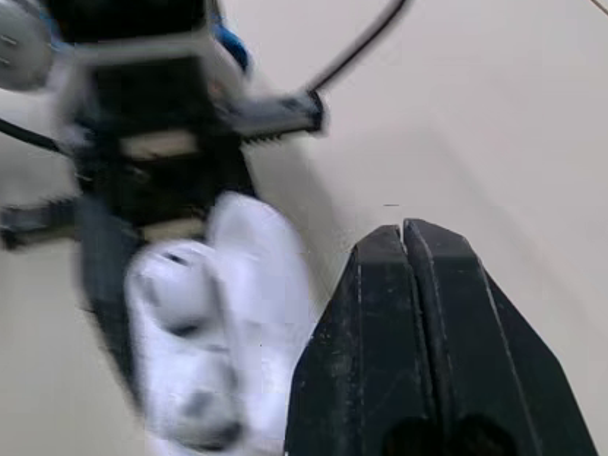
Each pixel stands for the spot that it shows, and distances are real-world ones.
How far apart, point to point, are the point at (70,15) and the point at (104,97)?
0.027 m
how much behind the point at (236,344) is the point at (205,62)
0.067 m
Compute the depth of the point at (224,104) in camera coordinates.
0.179 m
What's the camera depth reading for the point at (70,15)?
0.138 m
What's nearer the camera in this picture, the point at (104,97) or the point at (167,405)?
The point at (167,405)
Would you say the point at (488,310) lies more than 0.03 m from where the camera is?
Yep
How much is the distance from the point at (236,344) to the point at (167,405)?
0.015 m
